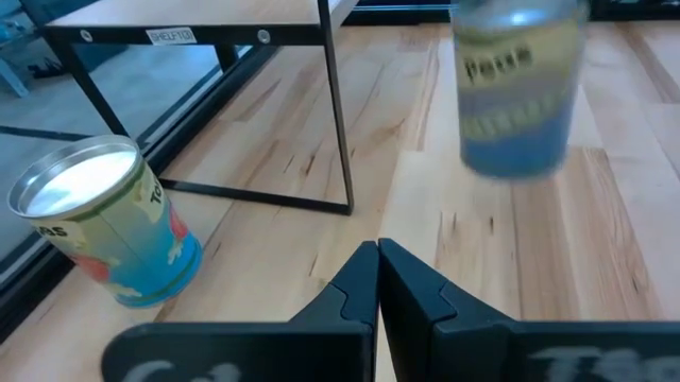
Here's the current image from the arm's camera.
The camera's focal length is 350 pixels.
the blue-and-orange can near (101, 229) camera depth: 18.2 centimeters
the blue-and-orange can near (101, 229) aperture needed: 6.7 centimeters
